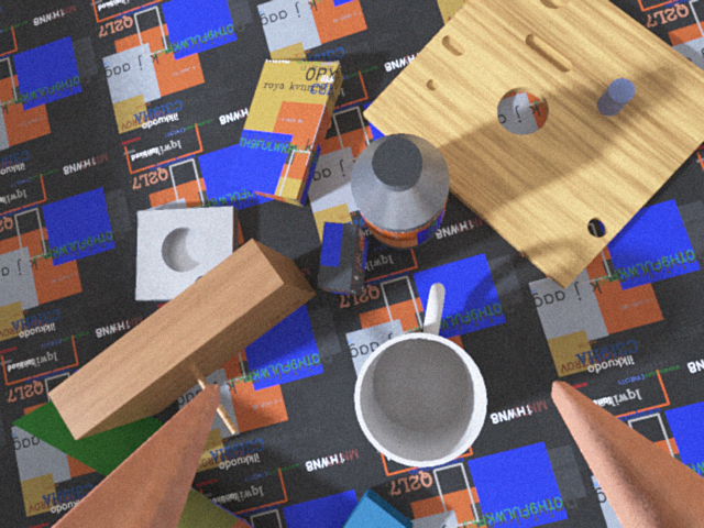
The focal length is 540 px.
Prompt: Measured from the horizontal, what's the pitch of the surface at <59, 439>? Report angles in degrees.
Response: Approximately 69°

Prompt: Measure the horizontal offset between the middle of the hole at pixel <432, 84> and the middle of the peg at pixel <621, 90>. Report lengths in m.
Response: Approximately 0.143 m

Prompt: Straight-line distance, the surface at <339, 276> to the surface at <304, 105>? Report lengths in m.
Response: Approximately 0.166 m

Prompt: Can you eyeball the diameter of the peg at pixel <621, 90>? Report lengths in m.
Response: Approximately 0.019 m

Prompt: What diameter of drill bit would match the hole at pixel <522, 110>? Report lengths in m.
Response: Approximately 0.041 m

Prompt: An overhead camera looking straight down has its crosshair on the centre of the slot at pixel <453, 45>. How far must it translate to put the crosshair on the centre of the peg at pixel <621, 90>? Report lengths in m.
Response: Approximately 0.136 m

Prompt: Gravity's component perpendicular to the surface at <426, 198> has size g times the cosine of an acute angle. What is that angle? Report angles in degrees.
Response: Approximately 54°

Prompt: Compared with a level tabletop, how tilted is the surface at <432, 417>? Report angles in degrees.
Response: Approximately 0°

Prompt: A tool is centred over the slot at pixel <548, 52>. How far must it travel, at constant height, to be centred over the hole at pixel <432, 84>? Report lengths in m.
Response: Approximately 0.098 m

